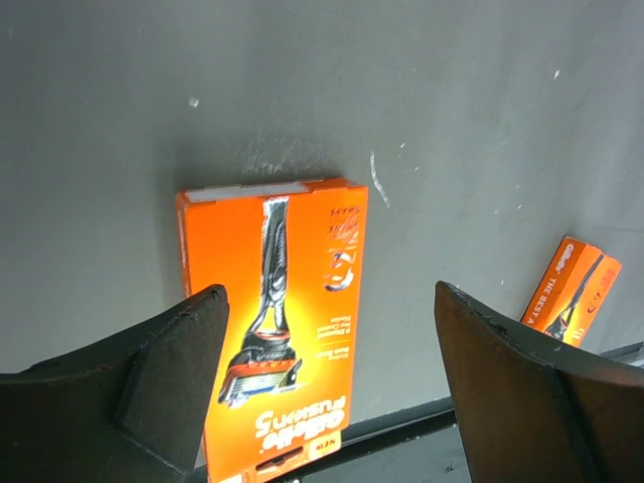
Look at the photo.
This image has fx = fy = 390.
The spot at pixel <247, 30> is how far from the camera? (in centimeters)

Looks like 18.3cm.

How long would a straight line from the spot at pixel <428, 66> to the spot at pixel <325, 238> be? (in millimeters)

Roughly 125mm in a straight line.

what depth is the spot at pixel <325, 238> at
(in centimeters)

It's roughly 21.7cm from the lens.

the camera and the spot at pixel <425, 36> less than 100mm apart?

No

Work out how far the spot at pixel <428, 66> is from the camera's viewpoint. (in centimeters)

Close to 24.0cm.

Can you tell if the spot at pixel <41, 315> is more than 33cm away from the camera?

No

